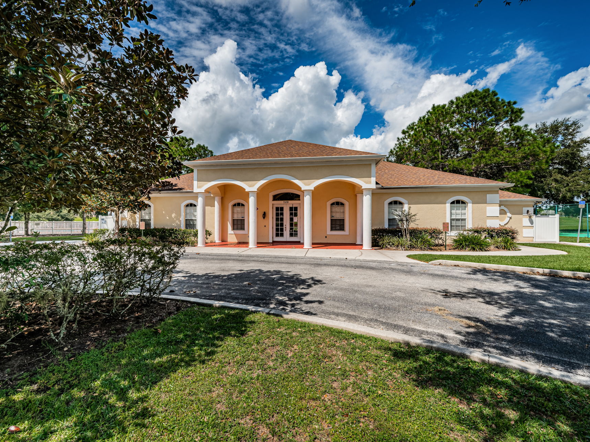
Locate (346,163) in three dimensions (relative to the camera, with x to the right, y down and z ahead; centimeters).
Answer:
(256, -293, 1331)

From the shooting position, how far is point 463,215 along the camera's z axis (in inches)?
597

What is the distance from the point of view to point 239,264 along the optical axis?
9037mm

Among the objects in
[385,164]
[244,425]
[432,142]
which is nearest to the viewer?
[244,425]

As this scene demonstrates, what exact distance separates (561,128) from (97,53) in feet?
145

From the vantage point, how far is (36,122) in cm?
289

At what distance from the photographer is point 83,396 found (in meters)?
2.20

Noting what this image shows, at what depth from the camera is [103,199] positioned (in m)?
14.3

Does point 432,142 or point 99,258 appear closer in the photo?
point 99,258

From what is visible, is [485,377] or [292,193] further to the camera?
[292,193]

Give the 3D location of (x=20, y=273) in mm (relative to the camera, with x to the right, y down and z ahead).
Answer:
(-3196, 615, 2704)

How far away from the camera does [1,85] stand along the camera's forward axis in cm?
258

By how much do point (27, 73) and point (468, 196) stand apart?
17619 millimetres

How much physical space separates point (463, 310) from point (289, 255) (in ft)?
22.7

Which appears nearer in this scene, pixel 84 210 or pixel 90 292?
pixel 90 292

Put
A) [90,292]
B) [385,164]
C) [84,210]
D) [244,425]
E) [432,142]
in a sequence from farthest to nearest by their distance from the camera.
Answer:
[432,142]
[385,164]
[84,210]
[90,292]
[244,425]

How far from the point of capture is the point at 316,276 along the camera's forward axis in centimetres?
738

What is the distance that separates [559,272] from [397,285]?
5.20 metres

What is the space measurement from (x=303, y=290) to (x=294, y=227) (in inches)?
413

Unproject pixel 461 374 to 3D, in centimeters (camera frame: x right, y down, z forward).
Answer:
(177, 165, 291)

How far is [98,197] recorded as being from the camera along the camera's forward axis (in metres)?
13.9

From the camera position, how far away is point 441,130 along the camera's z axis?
2726 centimetres

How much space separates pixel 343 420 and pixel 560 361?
121 inches
